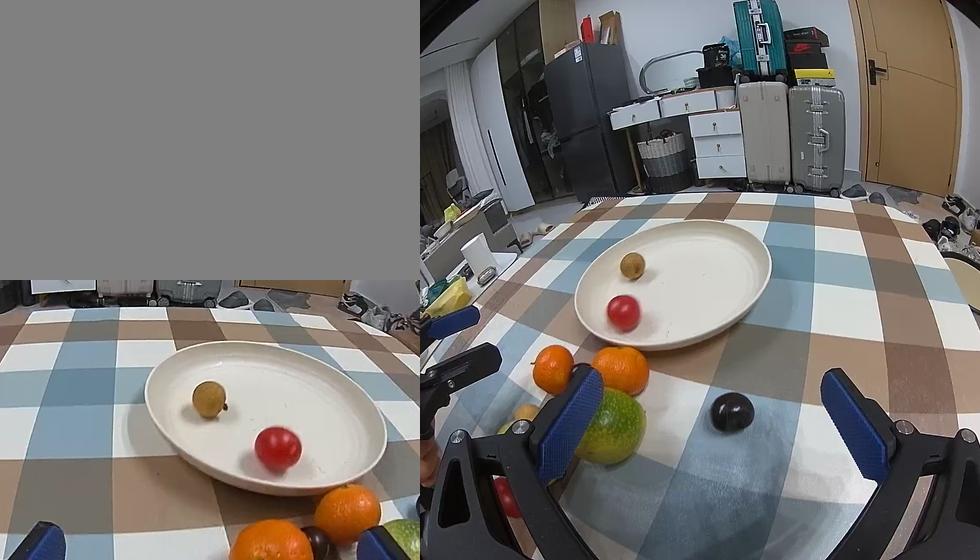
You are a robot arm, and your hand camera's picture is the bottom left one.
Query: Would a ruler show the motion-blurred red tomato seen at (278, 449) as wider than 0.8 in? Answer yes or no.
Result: Yes.
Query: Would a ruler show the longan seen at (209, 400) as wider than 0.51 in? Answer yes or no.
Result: Yes.
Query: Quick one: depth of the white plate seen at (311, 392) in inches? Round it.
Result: 14 in.
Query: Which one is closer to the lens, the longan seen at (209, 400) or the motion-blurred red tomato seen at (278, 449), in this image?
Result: The motion-blurred red tomato.
